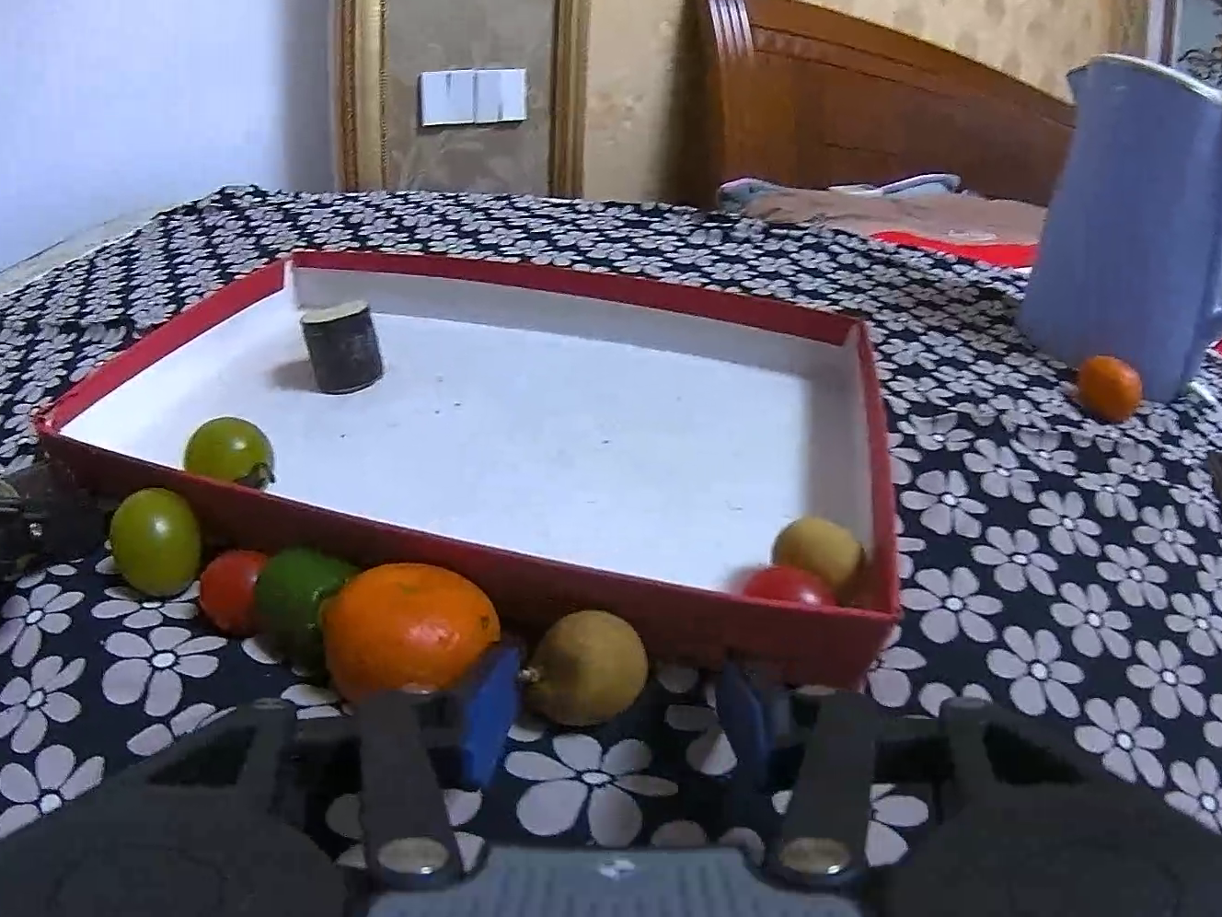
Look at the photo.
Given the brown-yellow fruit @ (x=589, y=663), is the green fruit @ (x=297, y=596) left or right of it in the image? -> left
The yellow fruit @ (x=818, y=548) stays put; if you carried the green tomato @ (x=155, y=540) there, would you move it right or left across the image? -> right
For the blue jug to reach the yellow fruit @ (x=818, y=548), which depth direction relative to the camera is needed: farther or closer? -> closer
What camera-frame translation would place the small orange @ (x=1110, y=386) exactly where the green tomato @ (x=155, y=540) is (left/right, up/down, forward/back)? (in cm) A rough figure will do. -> left by 43; down by 8; back by 14
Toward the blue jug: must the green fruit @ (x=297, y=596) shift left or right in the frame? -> right
